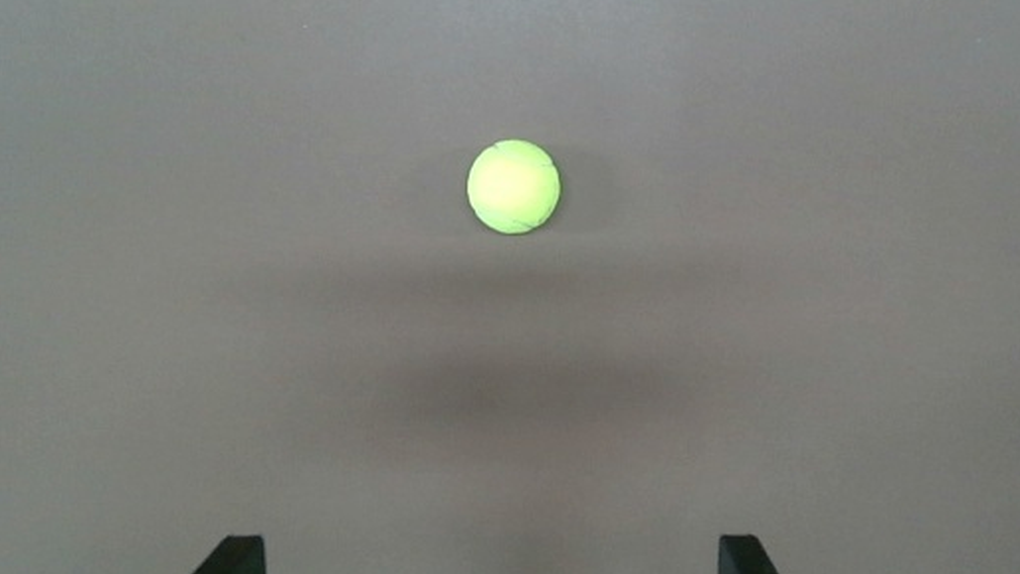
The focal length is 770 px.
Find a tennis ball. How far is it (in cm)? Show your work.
Position in the image: (511, 181)
Endpoints: (468, 188), (559, 188)
Apparent span = 559 - 468 = 91 px
Actual span ≈ 6.4 cm
Depth = focal length * actual span / apparent span = 770 * 6.4 / 91 = 54.2 cm
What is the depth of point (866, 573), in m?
0.64
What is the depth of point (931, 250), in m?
0.58
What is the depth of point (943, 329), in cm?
59.8
